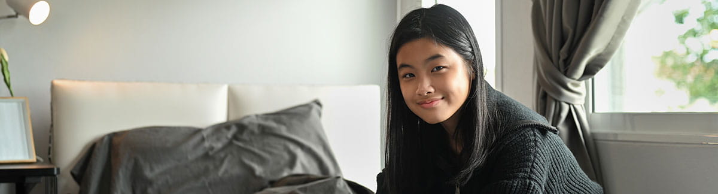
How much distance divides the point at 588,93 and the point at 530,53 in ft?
0.98

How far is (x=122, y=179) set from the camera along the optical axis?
216 cm

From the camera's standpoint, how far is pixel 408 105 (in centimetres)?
123

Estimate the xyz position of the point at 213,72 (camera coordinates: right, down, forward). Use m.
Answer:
(-0.72, -0.12, 2.96)

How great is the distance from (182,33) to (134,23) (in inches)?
8.7

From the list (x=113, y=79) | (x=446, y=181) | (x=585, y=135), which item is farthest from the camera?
(x=113, y=79)

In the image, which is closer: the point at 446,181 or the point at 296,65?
the point at 446,181

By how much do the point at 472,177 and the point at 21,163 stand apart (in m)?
1.87

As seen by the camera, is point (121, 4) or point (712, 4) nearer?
point (712, 4)

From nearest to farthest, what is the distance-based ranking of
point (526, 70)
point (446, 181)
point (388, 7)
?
point (446, 181) → point (526, 70) → point (388, 7)

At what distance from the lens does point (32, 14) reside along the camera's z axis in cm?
229

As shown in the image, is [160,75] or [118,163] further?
[160,75]

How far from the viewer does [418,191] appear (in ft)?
4.67

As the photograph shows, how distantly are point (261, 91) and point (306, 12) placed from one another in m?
0.63

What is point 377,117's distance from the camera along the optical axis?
2.95 meters

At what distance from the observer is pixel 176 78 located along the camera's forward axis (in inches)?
113

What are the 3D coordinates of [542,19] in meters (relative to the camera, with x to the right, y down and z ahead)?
(0.58, -0.25, 1.90)

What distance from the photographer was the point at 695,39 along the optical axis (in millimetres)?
1546

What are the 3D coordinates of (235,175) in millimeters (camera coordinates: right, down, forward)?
(-466, 297, 2266)

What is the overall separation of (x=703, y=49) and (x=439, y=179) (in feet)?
2.51

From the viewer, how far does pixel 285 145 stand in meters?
2.44

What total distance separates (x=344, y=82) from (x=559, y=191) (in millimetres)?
2087

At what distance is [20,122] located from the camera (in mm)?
2350
